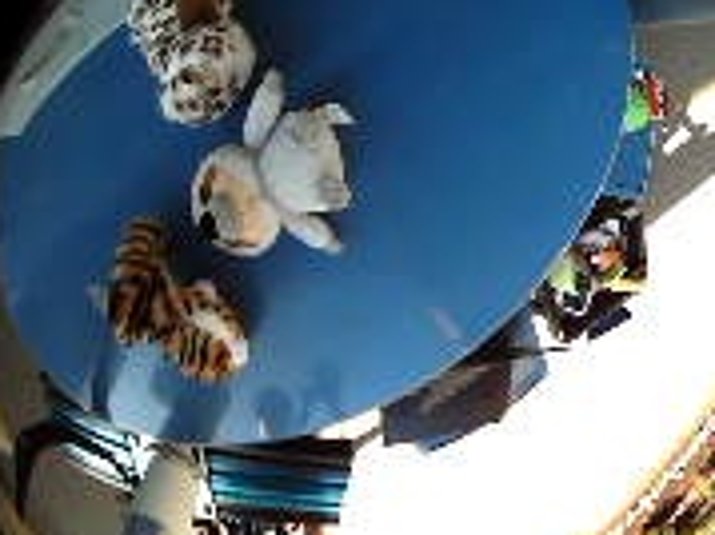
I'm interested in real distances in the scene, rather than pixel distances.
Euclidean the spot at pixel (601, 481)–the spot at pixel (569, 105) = 3190 mm
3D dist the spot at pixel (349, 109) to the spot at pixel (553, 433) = 2151 mm
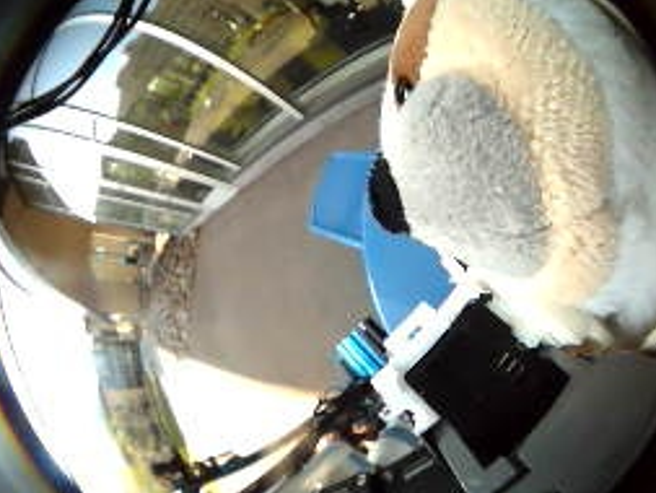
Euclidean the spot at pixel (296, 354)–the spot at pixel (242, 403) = 1562 mm
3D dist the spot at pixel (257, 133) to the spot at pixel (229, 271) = 1753 mm
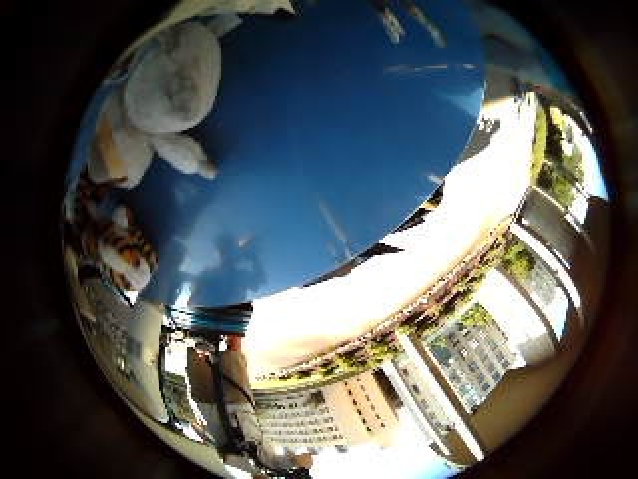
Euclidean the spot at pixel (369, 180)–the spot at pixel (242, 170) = 133 mm
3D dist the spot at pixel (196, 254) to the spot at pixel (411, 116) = 301 mm
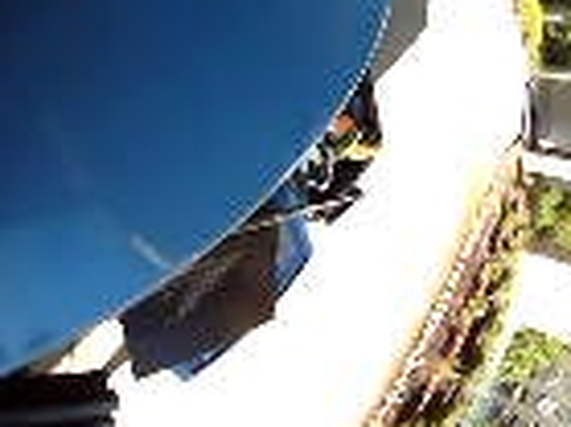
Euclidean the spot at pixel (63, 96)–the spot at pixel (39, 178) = 41 mm
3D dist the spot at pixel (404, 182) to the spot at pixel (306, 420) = 2154 mm
